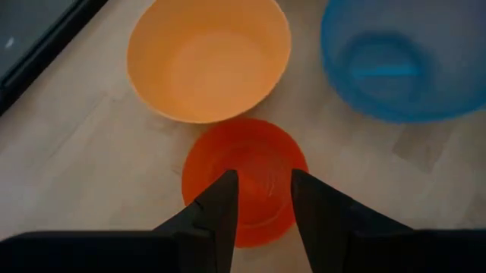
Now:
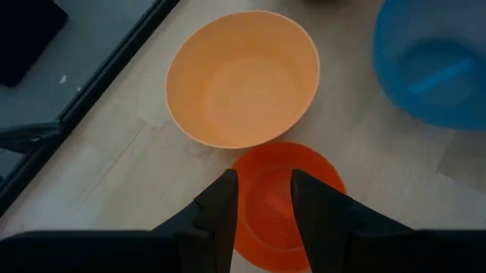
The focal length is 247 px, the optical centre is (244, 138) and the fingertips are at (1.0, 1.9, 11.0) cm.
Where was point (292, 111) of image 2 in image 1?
[260, 87]
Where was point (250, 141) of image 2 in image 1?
[218, 116]
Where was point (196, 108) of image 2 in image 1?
[160, 79]
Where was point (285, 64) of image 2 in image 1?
[257, 41]
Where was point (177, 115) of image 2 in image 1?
[138, 86]
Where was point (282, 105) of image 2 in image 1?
[251, 81]
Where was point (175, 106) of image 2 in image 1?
[136, 76]
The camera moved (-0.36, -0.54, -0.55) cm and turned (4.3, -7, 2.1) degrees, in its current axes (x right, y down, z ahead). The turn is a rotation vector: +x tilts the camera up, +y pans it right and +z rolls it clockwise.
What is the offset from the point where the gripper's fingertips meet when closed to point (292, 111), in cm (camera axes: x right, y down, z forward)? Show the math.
Match in image 1: (260, 87)
Lens distortion: small
Without the rotation = (260, 87) rotated by (-4.3, 7, -2.1) degrees = (289, 104)
Disparity in y = 104 - 111 = -7 px, too small to triangulate
Depth ≈ 28.4 cm
Right of the camera = (x - centre x) × depth / focal length = (292 - 244) × 28.4 / 247 = 5.5 cm
Down from the camera = (y - centre y) × depth / focal length = (111 - 138) × 28.4 / 247 = -3.1 cm
From the fingertips = (right, down, depth) - fingertips = (5.5, -3.1, 28.4) - (1.0, 1.9, 11.0) = (4.5, -5.0, 17.4) cm
If I closed now, would that point be between the fingertips? no
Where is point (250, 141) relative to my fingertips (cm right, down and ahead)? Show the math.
Match in image 1: (218, 116)
Lens distortion: small
Without the rotation = (218, 116) rotated by (-4.3, 7, -2.1) degrees = (248, 135)
Disparity in y = 135 - 141 = -6 px, too small to triangulate
Depth ≈ 29.3 cm
Right of the camera = (x - centre x) × depth / focal length = (250 - 244) × 29.3 / 247 = 0.7 cm
Down from the camera = (y - centre y) × depth / focal length = (141 - 138) × 29.3 / 247 = 0.4 cm
From the fingertips = (right, down, depth) - fingertips = (0.7, 0.4, 29.3) - (1.0, 1.9, 11.0) = (-0.3, -1.5, 18.3) cm
If I closed now, would that point be between the fingertips? no
